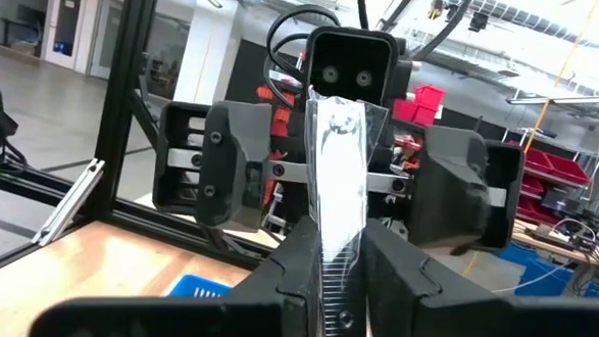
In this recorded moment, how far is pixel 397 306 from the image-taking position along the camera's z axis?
6.6 cm

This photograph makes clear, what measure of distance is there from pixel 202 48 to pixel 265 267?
514.5cm

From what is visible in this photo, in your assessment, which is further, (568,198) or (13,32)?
(13,32)

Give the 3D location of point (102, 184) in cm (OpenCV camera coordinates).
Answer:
(-33.6, 2.7, 56.0)

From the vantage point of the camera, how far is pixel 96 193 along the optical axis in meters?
0.56

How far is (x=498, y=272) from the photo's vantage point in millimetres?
3289

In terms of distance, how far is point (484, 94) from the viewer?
4.51m

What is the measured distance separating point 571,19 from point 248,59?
12.030 ft

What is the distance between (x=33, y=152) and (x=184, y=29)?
2794mm

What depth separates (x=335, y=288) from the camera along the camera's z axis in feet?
0.29

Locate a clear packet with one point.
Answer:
[335,182]

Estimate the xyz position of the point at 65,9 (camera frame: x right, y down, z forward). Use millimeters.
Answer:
(-3176, -2155, 4487)

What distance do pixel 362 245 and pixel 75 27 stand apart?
575.7 cm

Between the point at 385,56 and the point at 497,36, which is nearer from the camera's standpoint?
the point at 385,56

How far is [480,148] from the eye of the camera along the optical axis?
15.6 cm

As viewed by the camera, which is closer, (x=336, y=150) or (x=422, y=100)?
(x=336, y=150)

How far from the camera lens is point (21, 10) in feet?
14.60

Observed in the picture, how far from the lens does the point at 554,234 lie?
2253 mm
